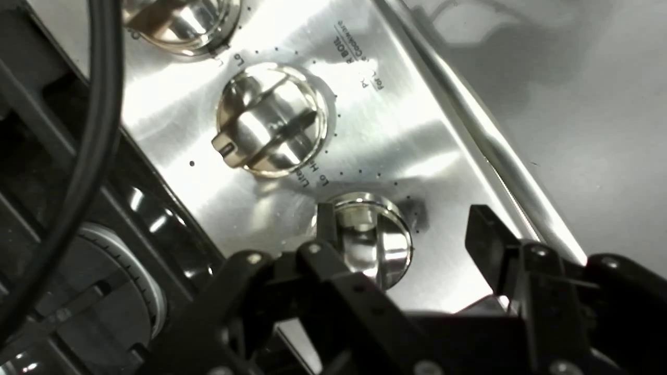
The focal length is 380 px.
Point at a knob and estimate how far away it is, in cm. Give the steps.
Position in the image: (267, 141)
Opposite edges: (259, 175), (284, 66)
Size in the image = sqrt((284 - 259)^2 + (175 - 66)^2) = 112 px
Real size: about 5.2 cm
Distance from the camera = focal length * real size / size in the image = 380 * 5.2 / 112 = 17.6 cm
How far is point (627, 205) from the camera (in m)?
0.94
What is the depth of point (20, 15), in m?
0.19
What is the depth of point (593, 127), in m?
0.89
